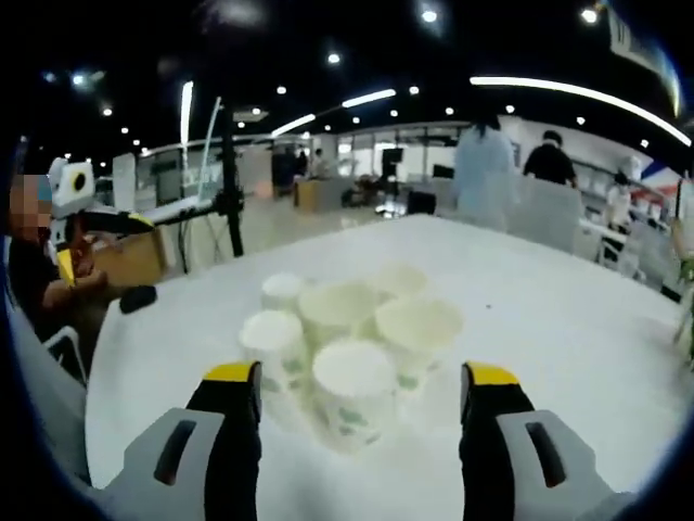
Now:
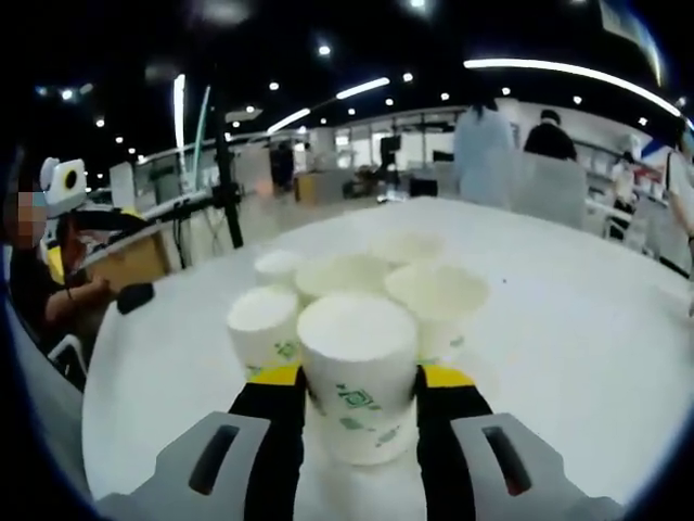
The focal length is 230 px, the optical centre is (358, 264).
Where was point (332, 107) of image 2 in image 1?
[337, 115]
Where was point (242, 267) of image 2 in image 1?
[243, 278]
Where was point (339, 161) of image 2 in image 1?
[341, 169]
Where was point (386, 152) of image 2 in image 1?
[387, 163]
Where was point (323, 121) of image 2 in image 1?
[327, 127]
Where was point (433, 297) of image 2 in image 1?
[415, 330]
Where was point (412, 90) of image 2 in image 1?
[418, 103]
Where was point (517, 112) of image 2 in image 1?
[520, 130]
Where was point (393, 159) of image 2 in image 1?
[393, 170]
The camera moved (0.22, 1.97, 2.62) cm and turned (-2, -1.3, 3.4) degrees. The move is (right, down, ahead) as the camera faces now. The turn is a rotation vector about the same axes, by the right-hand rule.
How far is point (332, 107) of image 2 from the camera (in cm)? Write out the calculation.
In image 1: (337, 115)
Lens distortion: too large to triangulate
Estimated depth ≈ 465.7 cm
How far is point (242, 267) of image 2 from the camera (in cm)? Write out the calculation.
In image 1: (243, 278)
Lens distortion: too large to triangulate
Estimated depth ≈ 40.0 cm
